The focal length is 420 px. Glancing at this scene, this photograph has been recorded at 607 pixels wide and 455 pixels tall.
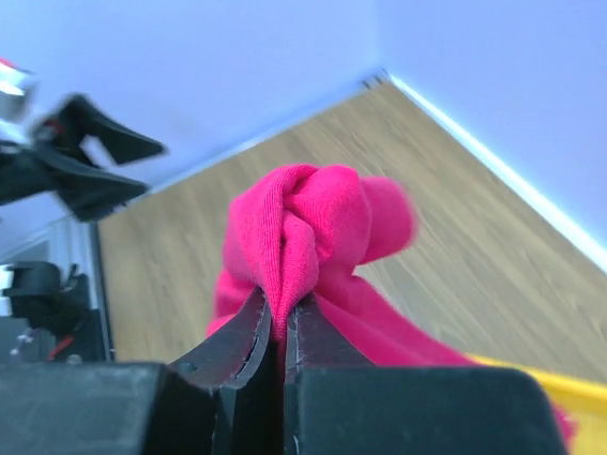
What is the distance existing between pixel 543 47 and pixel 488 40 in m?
0.105

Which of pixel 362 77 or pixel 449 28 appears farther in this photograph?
pixel 362 77

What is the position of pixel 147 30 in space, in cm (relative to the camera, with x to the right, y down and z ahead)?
(-27.5, -34.7, 74.0)

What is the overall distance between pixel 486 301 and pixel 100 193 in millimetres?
512

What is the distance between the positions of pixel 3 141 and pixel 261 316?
45.7 centimetres

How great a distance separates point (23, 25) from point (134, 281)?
451mm

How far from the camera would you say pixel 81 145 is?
0.504m

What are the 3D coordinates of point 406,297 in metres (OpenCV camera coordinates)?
(0.149, 0.101, 0.616)

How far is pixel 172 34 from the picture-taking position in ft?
2.498

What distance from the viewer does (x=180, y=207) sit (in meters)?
0.842

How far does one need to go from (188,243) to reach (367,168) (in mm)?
358

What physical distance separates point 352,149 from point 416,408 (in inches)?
31.98

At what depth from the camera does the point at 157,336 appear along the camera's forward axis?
676 millimetres

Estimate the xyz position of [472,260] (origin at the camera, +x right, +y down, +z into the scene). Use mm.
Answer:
(250, 49, 625)

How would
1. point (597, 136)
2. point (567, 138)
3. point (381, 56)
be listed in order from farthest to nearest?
point (381, 56), point (567, 138), point (597, 136)

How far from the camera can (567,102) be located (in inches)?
20.91

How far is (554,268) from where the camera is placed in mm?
588

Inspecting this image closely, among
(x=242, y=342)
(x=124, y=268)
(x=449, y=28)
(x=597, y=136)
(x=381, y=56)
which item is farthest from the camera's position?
(x=381, y=56)

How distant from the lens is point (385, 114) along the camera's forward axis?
0.861 m

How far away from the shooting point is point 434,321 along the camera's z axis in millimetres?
585

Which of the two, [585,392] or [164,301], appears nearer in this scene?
[585,392]

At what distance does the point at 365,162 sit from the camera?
0.795 m

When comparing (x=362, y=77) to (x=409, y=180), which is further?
(x=362, y=77)
